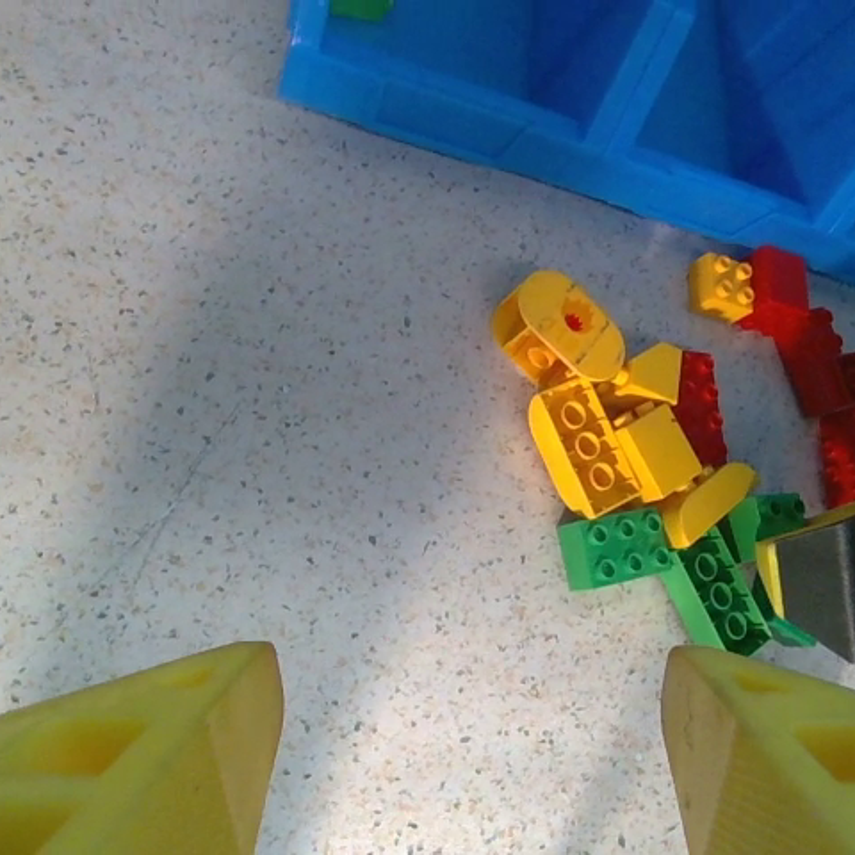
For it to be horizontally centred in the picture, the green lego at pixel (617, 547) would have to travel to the left.
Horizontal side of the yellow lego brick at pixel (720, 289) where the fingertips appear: left
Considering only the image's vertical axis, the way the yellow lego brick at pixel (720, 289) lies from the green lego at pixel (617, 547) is up.
